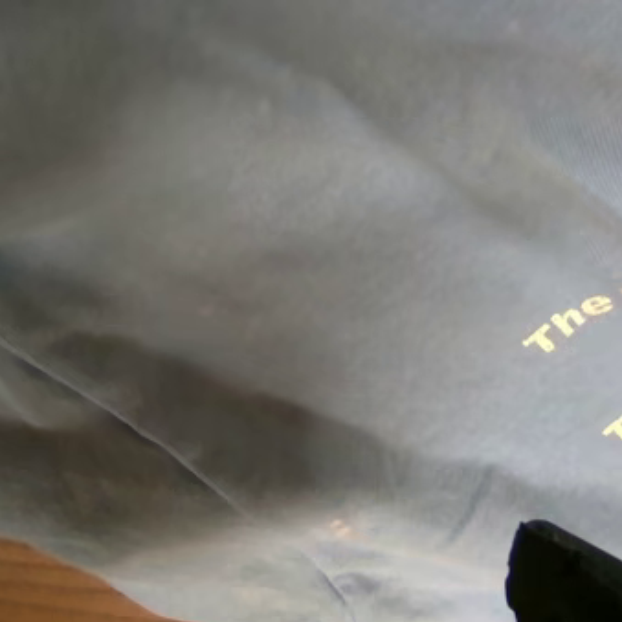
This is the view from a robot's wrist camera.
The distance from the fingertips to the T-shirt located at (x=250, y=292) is 63 millimetres.
